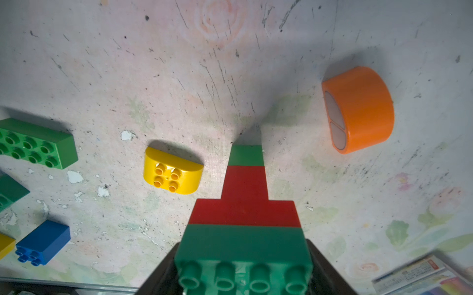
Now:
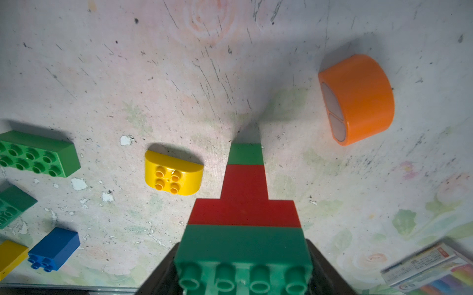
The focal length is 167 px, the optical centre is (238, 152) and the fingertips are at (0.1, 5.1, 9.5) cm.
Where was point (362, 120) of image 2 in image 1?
[362, 130]
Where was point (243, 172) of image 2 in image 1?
[245, 173]
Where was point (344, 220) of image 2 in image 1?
[339, 227]
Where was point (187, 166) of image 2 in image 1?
[187, 165]
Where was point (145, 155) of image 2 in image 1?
[145, 152]
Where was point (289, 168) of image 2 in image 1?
[288, 172]
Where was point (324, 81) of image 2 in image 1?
[327, 89]
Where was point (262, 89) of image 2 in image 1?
[266, 93]
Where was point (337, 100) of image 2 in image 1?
[339, 109]
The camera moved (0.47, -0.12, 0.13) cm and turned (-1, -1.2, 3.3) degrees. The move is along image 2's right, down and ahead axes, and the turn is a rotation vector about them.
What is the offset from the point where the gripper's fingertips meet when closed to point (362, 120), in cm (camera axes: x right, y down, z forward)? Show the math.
In image 1: (362, 130)
Lens distortion: small
Corrected for the turn = (362, 130) rotated by (1, 1.2, -3.3) degrees = (366, 119)
Disparity in x = 366 - 362 = 4 px, too small to triangulate
Depth by eye ≈ 12.2 cm
Right of the camera = (x - centre x) × depth / focal length = (362 - 238) × 12.2 / 167 = 9.1 cm
Down from the camera = (y - centre y) × depth / focal length = (120 - 152) × 12.2 / 167 = -2.3 cm
Offset = (right, down, depth) - fingertips = (9.1, -2.3, 12.2) - (0.1, 5.1, 9.5) = (9.0, -7.4, 2.7) cm
Between the fingers? no
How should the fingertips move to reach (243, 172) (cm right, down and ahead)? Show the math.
In image 1: (245, 173)
Lens distortion: small
Corrected for the turn = (245, 173) rotated by (1, 1.2, -3.3) degrees = (250, 170)
Disparity in x = 250 - 243 = 7 px, too small to triangulate
Depth by eye ≈ 13.1 cm
Right of the camera ≈ 0.4 cm
Down from the camera ≈ 1.4 cm
Offset = (right, down, depth) - fingertips = (0.4, 1.4, 13.1) - (0.1, 5.1, 9.5) = (0.3, -3.7, 3.6) cm
Between the fingers? no
